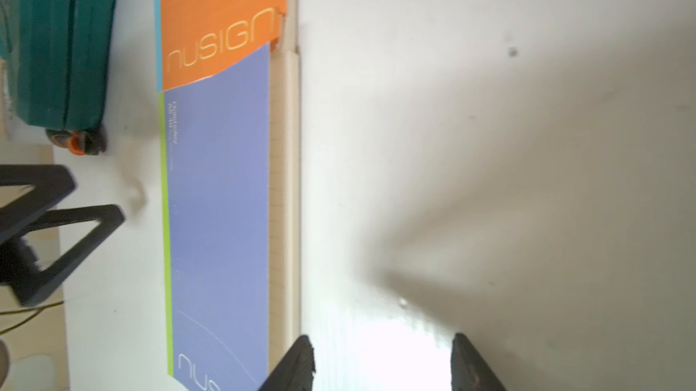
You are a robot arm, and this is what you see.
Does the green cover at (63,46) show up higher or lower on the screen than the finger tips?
higher
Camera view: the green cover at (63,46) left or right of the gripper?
left
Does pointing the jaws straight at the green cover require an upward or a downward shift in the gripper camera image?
up
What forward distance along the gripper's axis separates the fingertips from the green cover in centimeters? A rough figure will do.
22
